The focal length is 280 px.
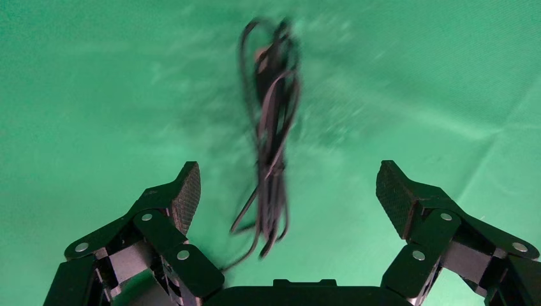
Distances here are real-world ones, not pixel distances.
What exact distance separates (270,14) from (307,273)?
0.185m

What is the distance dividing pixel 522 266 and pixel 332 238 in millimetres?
137

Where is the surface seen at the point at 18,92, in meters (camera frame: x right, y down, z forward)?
(-0.135, -0.034, 0.147)

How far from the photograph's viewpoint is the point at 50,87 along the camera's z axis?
0.485 ft

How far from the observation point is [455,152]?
7.92 inches

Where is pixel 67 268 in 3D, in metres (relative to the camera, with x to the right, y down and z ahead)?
(-0.057, 0.031, 0.077)

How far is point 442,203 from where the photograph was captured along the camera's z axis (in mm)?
107

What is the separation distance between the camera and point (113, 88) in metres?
0.154

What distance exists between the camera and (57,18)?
13.9 centimetres

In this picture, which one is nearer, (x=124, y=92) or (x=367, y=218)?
(x=124, y=92)

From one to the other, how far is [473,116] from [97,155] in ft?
0.815

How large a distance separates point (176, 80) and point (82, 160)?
0.075 m

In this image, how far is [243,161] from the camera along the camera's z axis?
17.8 centimetres

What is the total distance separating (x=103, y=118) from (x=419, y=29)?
0.634ft

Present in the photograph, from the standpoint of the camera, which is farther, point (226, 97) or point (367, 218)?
point (367, 218)

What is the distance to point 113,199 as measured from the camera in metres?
0.176

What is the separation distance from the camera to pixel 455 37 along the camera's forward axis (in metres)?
0.171

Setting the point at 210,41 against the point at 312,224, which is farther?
the point at 312,224

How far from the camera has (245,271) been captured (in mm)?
210

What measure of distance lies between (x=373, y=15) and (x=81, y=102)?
0.565 feet

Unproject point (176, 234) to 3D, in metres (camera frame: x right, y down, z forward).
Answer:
(-0.031, 0.025, 0.089)
